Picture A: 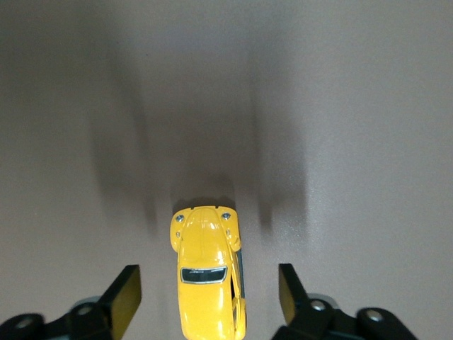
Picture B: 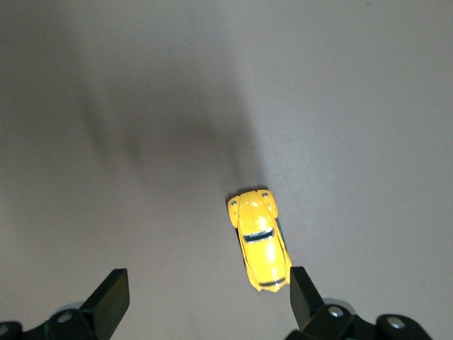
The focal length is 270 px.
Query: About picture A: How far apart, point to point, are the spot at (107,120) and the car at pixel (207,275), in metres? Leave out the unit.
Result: 0.129
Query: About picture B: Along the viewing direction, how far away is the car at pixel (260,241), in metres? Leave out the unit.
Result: 0.248
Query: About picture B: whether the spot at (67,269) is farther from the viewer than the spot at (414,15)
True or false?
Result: True.
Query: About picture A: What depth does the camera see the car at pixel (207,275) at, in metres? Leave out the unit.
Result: 0.161
